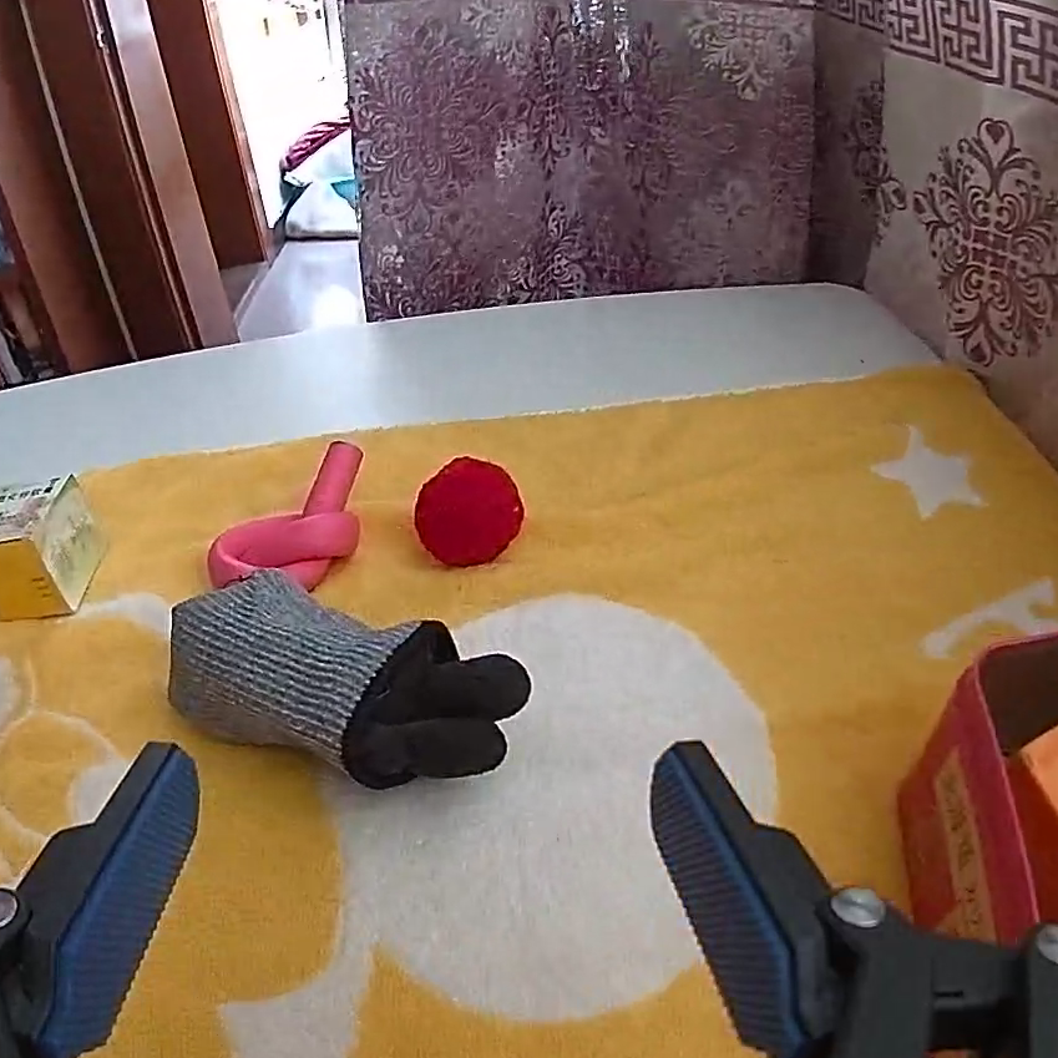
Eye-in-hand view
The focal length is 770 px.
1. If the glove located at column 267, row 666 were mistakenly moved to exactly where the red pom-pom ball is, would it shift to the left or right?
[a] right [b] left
a
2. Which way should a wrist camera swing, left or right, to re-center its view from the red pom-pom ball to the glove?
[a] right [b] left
b
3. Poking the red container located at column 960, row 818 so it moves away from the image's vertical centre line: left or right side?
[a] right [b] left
b
